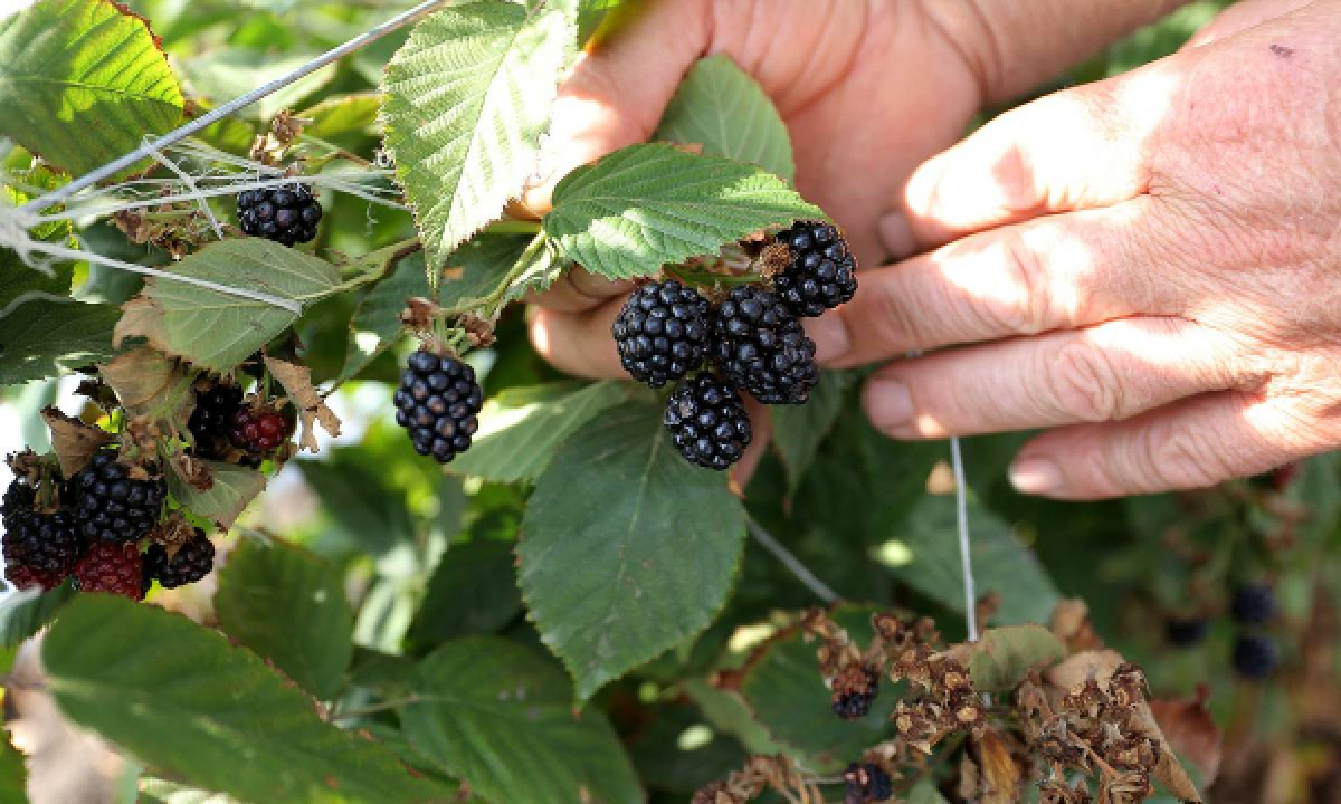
- the green leaf at (626, 546) grasp width: 5cm
- width of the blackberry at (763, 347) in scene: 2cm
- 3D dist the wilted leaf at (305, 400) to the cluster of blackberries at (734, 342): 8cm
- the blackberry at (763, 347) depth: 30cm
- the green leaf at (626, 546) to the blackberry at (763, 347) dist: 7cm
